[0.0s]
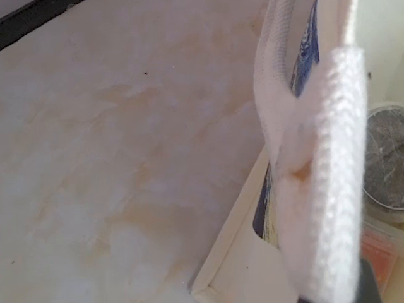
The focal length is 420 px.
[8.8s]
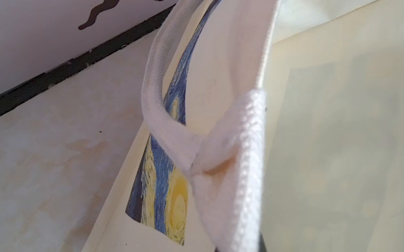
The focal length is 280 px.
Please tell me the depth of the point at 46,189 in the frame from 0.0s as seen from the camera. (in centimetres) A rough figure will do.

39

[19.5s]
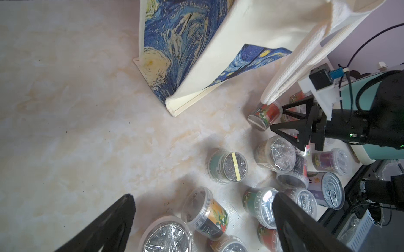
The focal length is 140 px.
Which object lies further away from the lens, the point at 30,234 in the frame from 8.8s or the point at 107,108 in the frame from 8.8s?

point at 107,108 in the frame from 8.8s

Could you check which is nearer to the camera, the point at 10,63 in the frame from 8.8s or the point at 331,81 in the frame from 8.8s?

point at 331,81 in the frame from 8.8s

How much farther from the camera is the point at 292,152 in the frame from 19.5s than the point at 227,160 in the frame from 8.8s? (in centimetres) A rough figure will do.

26

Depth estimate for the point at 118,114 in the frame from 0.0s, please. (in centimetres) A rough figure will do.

39

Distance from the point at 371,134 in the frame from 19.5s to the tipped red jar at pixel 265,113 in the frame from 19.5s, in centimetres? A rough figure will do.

18

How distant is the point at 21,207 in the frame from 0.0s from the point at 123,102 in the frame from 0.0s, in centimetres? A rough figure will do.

10

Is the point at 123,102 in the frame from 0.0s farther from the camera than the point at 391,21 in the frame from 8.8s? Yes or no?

Yes.

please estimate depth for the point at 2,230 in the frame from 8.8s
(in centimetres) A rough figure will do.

35

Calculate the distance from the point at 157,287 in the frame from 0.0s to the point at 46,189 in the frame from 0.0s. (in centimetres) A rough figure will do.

11

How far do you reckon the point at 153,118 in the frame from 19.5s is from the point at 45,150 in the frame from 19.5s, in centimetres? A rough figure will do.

18

